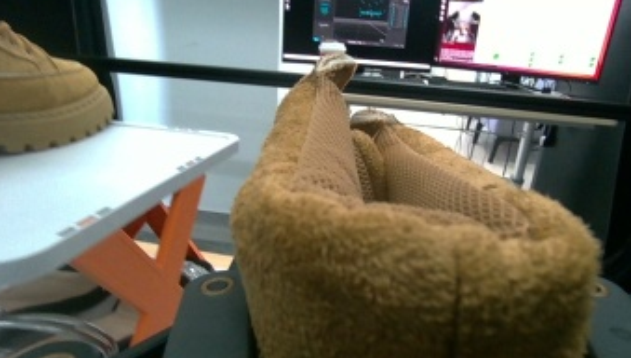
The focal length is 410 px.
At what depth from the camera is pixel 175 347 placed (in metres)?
0.069

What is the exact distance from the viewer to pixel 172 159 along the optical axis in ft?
1.082

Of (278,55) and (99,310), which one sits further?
(278,55)

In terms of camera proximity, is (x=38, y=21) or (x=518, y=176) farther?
(x=518, y=176)

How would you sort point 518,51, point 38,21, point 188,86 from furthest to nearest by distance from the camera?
point 188,86 > point 518,51 > point 38,21

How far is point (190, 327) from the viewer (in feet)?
0.243

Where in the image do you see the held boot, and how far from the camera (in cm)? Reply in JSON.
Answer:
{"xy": [414, 286], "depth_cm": 5.2}

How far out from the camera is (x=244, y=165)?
1851 millimetres

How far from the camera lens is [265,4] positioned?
5.296ft

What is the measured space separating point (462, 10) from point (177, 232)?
5.065ft

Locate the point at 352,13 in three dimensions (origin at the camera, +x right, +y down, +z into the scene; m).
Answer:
(0.148, -0.640, 1.587)

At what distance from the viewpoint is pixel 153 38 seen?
5.670ft

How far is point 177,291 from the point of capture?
31.4cm

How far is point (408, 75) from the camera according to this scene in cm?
165.7

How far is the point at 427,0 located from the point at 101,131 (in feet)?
4.805

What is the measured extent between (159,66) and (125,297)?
1.050 metres

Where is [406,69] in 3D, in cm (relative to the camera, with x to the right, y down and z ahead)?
(37.5, -44.4, 164.6)

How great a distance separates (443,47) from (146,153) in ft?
4.920
